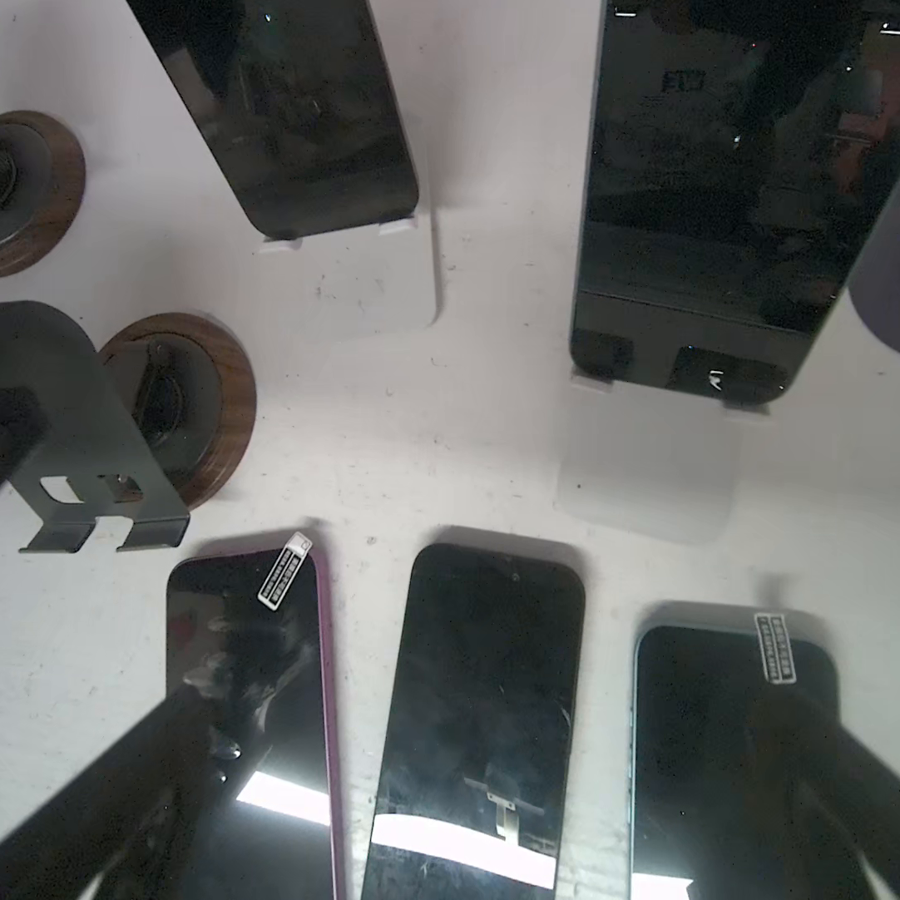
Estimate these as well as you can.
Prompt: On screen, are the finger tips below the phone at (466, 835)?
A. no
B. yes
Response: A. no

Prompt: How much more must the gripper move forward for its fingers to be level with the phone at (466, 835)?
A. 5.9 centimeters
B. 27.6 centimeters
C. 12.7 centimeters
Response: A. 5.9 centimeters

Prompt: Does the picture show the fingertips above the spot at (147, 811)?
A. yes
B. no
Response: A. yes

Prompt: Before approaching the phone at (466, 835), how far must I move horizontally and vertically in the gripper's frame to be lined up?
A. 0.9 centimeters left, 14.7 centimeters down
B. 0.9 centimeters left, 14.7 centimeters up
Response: A. 0.9 centimeters left, 14.7 centimeters down

